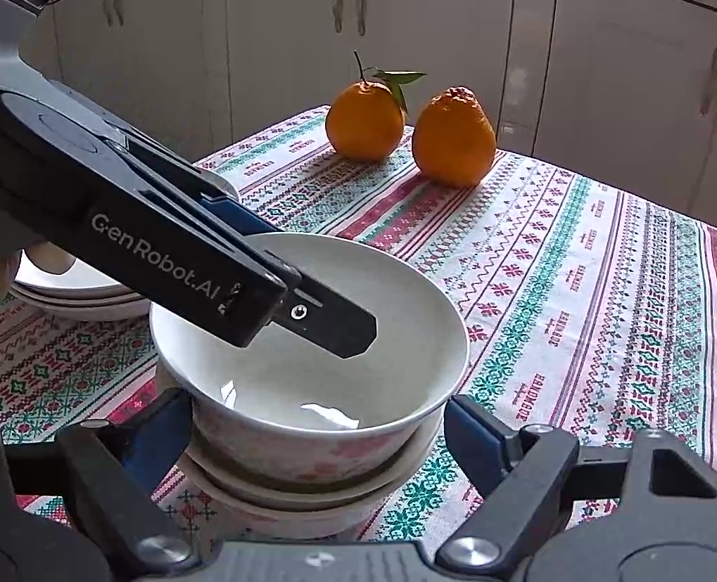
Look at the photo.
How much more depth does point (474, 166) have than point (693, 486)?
Approximately 398 mm.
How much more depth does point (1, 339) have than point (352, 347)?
Approximately 125 mm.
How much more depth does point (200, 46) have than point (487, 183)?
Approximately 819 mm.
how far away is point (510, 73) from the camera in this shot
Approximately 1014 mm.
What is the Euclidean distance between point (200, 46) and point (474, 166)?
Approximately 1170 mm.
